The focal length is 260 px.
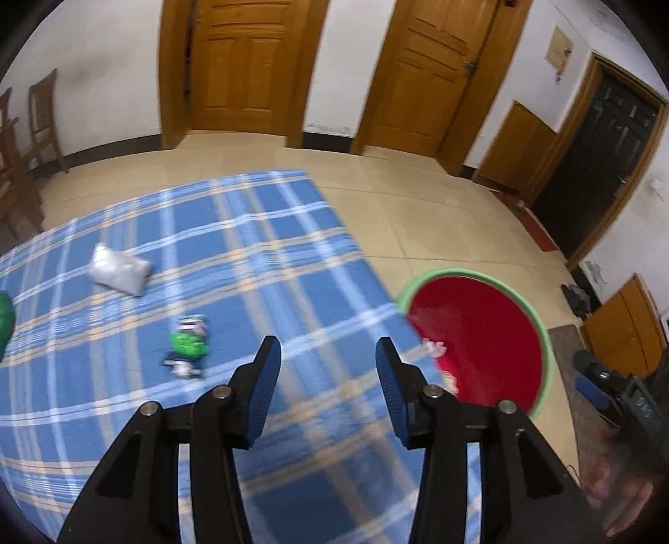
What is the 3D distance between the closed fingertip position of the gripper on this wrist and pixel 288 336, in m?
0.073

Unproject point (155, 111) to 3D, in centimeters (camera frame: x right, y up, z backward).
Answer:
(-113.6, 106.8, -110.9)

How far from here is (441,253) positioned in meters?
1.191

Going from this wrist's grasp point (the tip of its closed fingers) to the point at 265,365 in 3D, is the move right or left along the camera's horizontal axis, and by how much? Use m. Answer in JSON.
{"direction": "left", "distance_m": 0.026}

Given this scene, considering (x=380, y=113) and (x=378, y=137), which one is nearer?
(x=380, y=113)

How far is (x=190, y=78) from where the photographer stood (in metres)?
1.218

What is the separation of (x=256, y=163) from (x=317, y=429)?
59.06 inches

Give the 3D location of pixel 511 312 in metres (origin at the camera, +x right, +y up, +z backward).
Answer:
(0.269, -0.053, -0.314)

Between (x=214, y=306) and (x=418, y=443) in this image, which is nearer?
(x=418, y=443)

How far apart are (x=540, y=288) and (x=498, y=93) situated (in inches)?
57.46

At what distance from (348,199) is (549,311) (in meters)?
1.386

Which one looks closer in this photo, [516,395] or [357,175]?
[516,395]

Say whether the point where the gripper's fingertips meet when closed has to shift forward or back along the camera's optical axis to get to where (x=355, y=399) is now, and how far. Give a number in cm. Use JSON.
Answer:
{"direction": "forward", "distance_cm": 4.2}

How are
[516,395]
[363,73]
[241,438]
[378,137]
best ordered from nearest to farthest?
1. [241,438]
2. [516,395]
3. [363,73]
4. [378,137]

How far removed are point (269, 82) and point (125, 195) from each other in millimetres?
1167

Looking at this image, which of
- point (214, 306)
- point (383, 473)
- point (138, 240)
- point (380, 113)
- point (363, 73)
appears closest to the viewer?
point (383, 473)

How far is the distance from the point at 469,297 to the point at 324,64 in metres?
1.510

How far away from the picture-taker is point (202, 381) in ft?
0.516

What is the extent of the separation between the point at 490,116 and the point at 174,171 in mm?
2260

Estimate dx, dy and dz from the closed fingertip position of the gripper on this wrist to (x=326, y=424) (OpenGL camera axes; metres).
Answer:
(-0.003, -0.067, -0.027)

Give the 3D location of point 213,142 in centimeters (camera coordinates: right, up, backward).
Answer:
(-81.9, 93.5, -147.4)

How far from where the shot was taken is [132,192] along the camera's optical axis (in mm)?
1044

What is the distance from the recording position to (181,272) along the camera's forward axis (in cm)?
20.9

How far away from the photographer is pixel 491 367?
0.355m

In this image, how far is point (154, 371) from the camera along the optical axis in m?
0.151

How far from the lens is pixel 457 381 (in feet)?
1.430

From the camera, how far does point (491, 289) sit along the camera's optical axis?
0.326 metres
